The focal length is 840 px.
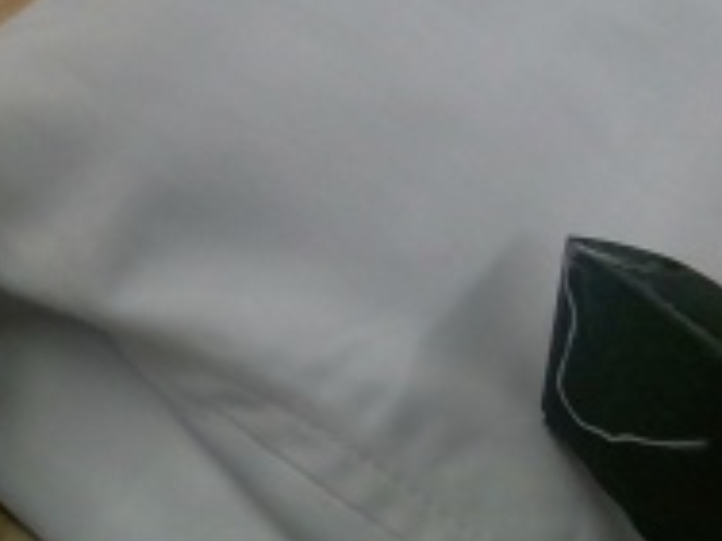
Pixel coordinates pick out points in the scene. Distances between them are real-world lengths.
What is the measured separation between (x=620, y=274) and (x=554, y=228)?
2.2 cm

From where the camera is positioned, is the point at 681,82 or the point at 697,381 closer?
the point at 697,381

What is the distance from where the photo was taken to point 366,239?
0.346ft

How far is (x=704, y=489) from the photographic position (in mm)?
79

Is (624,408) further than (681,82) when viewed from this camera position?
No

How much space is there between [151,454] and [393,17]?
0.242ft

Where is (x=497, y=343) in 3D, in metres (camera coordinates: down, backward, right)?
(0.009, -0.104, 0.015)

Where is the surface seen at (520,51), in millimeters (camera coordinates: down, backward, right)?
(-32, -127, 22)

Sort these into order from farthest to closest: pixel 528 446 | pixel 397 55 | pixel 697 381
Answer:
1. pixel 397 55
2. pixel 528 446
3. pixel 697 381

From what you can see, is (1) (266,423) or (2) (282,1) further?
(2) (282,1)

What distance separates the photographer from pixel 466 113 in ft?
0.388

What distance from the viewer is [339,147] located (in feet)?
0.365

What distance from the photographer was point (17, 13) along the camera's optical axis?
114mm

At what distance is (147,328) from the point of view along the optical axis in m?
0.094

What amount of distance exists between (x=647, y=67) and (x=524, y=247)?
0.040 metres

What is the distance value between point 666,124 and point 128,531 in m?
0.089

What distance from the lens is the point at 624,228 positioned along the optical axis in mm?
111

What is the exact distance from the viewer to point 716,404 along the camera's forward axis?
0.252 ft

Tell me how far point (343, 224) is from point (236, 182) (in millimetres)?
14

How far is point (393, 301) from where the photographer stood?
0.339 feet

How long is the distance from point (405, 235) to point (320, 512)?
1.41 inches

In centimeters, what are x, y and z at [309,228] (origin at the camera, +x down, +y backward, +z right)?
(-0.5, -10.4, -0.7)

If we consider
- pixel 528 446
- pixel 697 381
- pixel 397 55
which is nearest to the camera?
pixel 697 381
